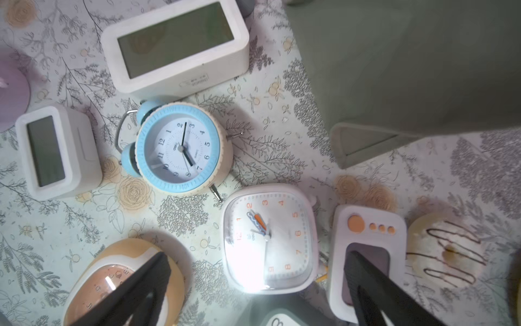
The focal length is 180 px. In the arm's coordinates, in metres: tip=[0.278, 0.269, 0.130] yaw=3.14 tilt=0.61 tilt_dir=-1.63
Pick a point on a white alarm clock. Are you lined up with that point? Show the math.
White alarm clock: pixel (267, 225)
Spot straight below the gripper: (255, 229)
Offset right in the image: about 0.012 m
Offset up in the image: about 0.003 m
Image right, in the arm's axes = (cos(yaw), sin(yaw)) = (cos(3.14), sin(3.14)) = (-1.000, 0.002)
Image up, in the arm's axes = (-sin(yaw), cos(yaw)) = (-0.002, -1.000)
Move = offset right * image right + offset up * image up = 0.012 * (-1.000, 0.002) + 0.003 * (-0.002, -1.000) = (-0.012, -0.003) m
Goal = tip + move = (0.278, 0.269) + (-0.012, -0.003) = (0.266, 0.266) m
Length of the move = sqrt((-0.012)^2 + (-0.003)^2) = 0.012 m
Lined up (within 0.02 m)? 0.012 < 0.02, so yes
